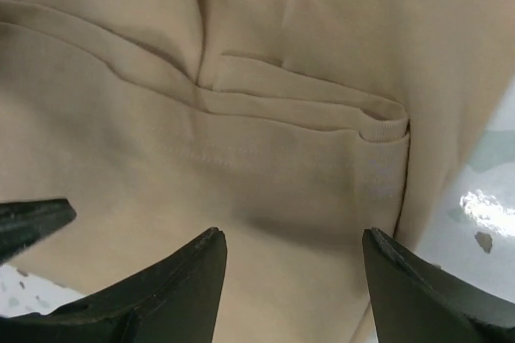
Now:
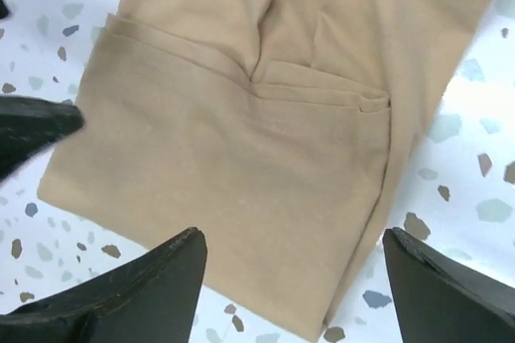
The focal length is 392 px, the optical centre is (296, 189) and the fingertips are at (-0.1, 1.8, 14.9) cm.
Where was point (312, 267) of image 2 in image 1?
[304, 339]
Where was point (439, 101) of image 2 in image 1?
[488, 114]
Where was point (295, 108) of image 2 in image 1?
[263, 130]
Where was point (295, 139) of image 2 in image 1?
[265, 173]
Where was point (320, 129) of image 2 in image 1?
[301, 163]
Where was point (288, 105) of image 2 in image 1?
[253, 125]
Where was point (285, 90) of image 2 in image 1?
[247, 102]
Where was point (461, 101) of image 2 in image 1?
out of view
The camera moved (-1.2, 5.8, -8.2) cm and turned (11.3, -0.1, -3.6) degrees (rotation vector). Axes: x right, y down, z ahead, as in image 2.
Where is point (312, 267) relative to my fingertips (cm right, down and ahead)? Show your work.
Match in image 1: (304, 339)
Lens distortion: small
Without the rotation = (304, 339) rotated by (-11.3, 0.1, 3.6) degrees = (293, 436)
Parallax in y = 436 - 267 = 169 px
Pixels from centre = 436 - 189 = 247 px
Depth = (focal length * move down - pixels from centre * move ahead) / parallax = (392 * 5.8 - 247 * (-8.2)) / 169 = (2273.6 - (-2025.4)) / 169 = 4299 / 169 = 25.4 cm
Right of the camera = (x - centre x) * depth / focal length = (312 - 296) * 25.4 / 392 = 1.0 cm
Down from the camera = (y - centre y) * depth / focal length = (267 - 189) * 25.4 / 392 = 5.1 cm
Offset = (right, down, depth) - fingertips = (1.0, 5.1, 25.4) - (-0.1, 1.8, 14.9) = (1.1, 3.3, 10.5) cm
Between the fingers? no
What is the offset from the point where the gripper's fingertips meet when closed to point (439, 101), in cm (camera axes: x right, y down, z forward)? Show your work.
Match in image 1: (488, 114)
Lens distortion: small
Without the rotation = (488, 114) rotated by (-11.3, 0.1, 3.6) degrees = (488, 204)
Parallax in y = 204 - 101 = 103 px
Pixels from centre = 204 - 189 = 15 px
Depth = (focal length * move down - pixels from centre * move ahead) / parallax = (392 * 5.8 - 15 * (-8.2)) / 103 = (2273.6 - (-123)) / 103 = 2396.6 / 103 = 23.3 cm
Right of the camera = (x - centre x) * depth / focal length = (439 - 296) * 23.3 / 392 = 8.5 cm
Down from the camera = (y - centre y) * depth / focal length = (101 - 189) * 23.3 / 392 = -5.2 cm
Offset = (right, down, depth) - fingertips = (8.5, -5.2, 23.3) - (-0.1, 1.8, 14.9) = (8.6, -7.0, 8.4) cm
Between the fingers? no
